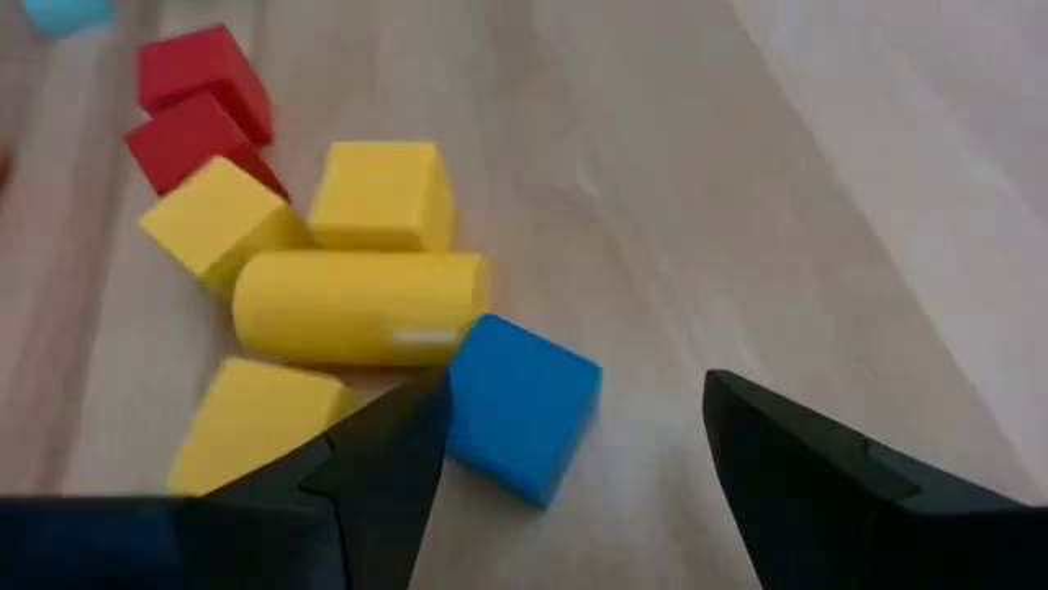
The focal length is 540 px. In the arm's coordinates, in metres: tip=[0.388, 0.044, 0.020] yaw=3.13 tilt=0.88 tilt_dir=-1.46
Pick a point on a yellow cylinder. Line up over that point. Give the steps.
Yellow cylinder: at (354, 308)
Going straight down, the gripper lands at: (582, 395)
Gap right in the picture ≈ -0.054 m
Gap up in the picture ≈ 0.023 m
Picture right, in the arm's axes = (cos(yaw), sin(yaw)) = (cos(3.13), sin(3.13)) = (-1.000, 0.012)
Picture up, in the arm's axes = (-sin(yaw), cos(yaw)) = (-0.012, -1.000)
Move = gap right × picture right + gap up × picture up = -0.054 × (-1.000, 0.012) + 0.023 × (-0.012, -1.000) = (0.054, -0.024) m
Target = tip + move = (0.388, 0.044) + (0.054, -0.024) = (0.442, 0.020) m
Length of the move = √(0.054² + (-0.024)²) = 0.059 m
Lined up before moving (within 0.02 m)? 0.059 ≥ 0.02, so no
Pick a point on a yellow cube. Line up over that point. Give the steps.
Yellow cube: at (383, 204)
Going straight down, the gripper lands at: (582, 395)
Gap right in the picture ≈ -0.049 m
Gap up in the picture ≈ 0.051 m
Picture right, in the arm's axes = (cos(yaw), sin(yaw)) = (cos(3.13), sin(3.13)) = (-1.000, 0.012)
Picture up, in the arm's axes = (-sin(yaw), cos(yaw)) = (-0.012, -1.000)
Move = gap right × picture right + gap up × picture up = -0.049 × (-1.000, 0.012) + 0.051 × (-0.012, -1.000) = (0.048, -0.052) m
Target = tip + move = (0.388, 0.044) + (0.048, -0.052) = (0.436, -0.008) m
Length of the move = √(0.048² + (-0.052)²) = 0.071 m
Lined up before moving (within 0.02 m)? 0.071 ≥ 0.02, so no
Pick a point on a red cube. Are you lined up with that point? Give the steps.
Red cube: at (194, 63)
Going straight down, the gripper lands at: (582, 395)
Gap right in the picture ≈ -0.120 m
Gap up in the picture ≈ 0.113 m
Picture right, in the arm's axes = (cos(yaw), sin(yaw)) = (cos(3.13), sin(3.13)) = (-1.000, 0.012)
Picture up, in the arm's axes = (-sin(yaw), cos(yaw)) = (-0.012, -1.000)
Move = gap right × picture right + gap up × picture up = -0.120 × (-1.000, 0.012) + 0.113 × (-0.012, -1.000) = (0.119, -0.114) m
Target = tip + move = (0.388, 0.044) + (0.119, -0.114) = (0.507, -0.070) m
Length of the move = √(0.119² + (-0.114)²) = 0.165 m
Lined up (within 0.02 m)? 0.165 ≥ 0.02, so no
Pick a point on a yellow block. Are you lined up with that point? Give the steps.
Yellow block: at (220, 220)
Going straight down, the gripper lands at: (582, 395)
Gap right in the picture ≈ -0.093 m
Gap up in the picture ≈ 0.049 m
Picture right, in the arm's axes = (cos(yaw), sin(yaw)) = (cos(3.13), sin(3.13)) = (-1.000, 0.012)
Picture up, in the arm's axes = (-sin(yaw), cos(yaw)) = (-0.012, -1.000)
Move = gap right × picture right + gap up × picture up = -0.093 × (-1.000, 0.012) + 0.049 × (-0.012, -1.000) = (0.092, -0.050) m
Target = tip + move = (0.388, 0.044) + (0.092, -0.050) = (0.480, -0.006) m
Length of the move = √(0.092² + (-0.050)²) = 0.105 m
Lined up (within 0.02 m)? 0.105 ≥ 0.02, so no
